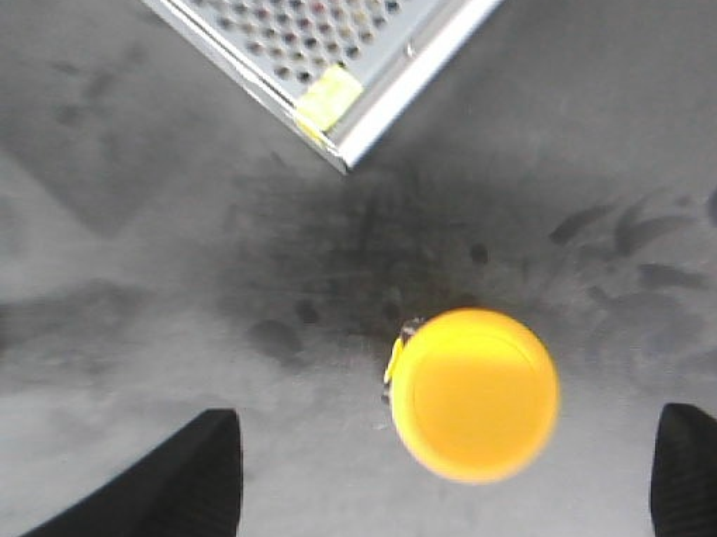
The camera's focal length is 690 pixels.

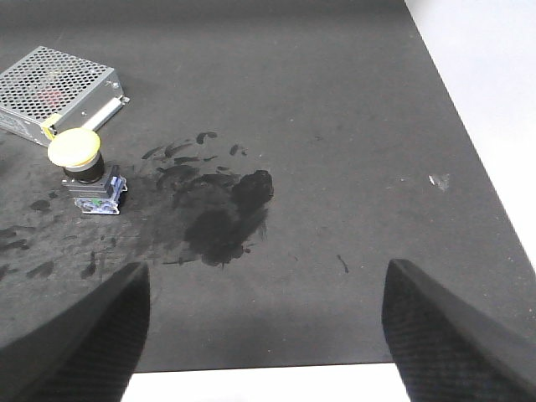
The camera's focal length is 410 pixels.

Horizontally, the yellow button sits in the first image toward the right.
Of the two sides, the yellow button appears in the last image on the left.
